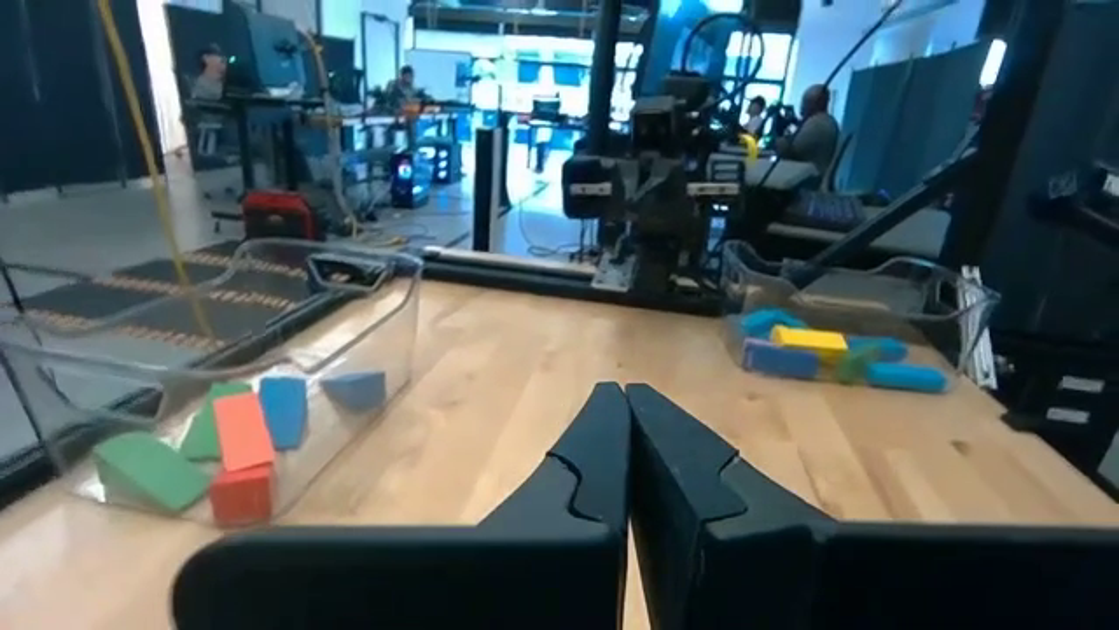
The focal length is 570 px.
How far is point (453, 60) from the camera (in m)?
4.68
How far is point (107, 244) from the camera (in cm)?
365.7
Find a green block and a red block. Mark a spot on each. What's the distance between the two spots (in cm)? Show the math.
Green block: pixel (145, 473), depth ≈ 33.8 cm
Red block: pixel (238, 489), depth ≈ 32.9 cm
Offset across the image ≈ 6.2 cm
Depth offset = 33.8 − 32.9 = 0.9 cm
Total distance = √(offset across the image² + depth offset²) = √(6.2² + 0.9²) = 6.3 cm
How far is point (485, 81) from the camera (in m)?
4.68
